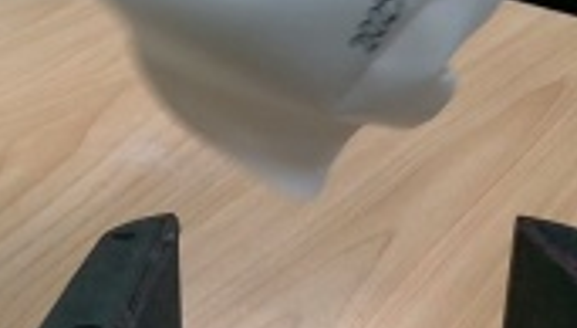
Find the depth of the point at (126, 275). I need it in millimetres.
Around 80 mm.

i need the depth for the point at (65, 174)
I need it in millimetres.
Around 251 mm.

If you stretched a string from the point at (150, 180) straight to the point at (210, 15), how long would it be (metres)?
Around 0.169 m.

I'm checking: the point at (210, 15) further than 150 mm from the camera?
No.

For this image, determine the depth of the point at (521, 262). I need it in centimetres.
Around 9.7 cm.

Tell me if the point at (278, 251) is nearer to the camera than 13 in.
Yes.

